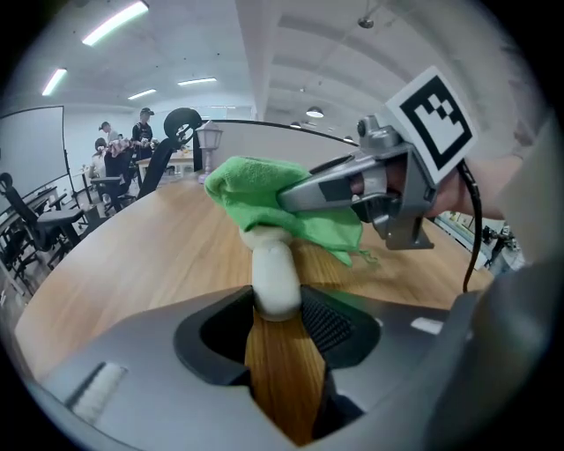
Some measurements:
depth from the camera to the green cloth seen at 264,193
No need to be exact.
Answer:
Close to 13 cm.
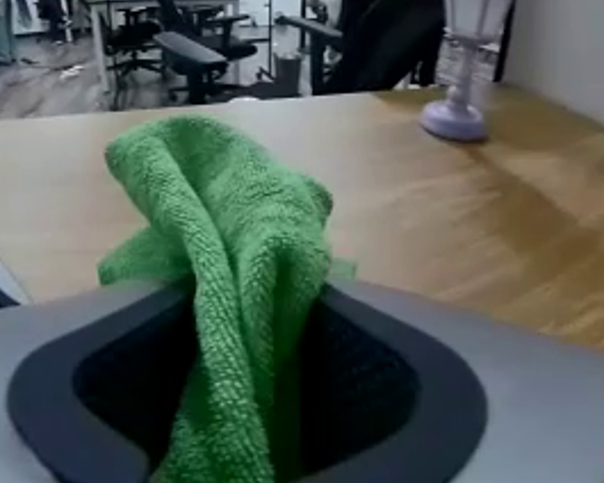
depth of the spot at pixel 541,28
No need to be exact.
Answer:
Close to 44 cm.
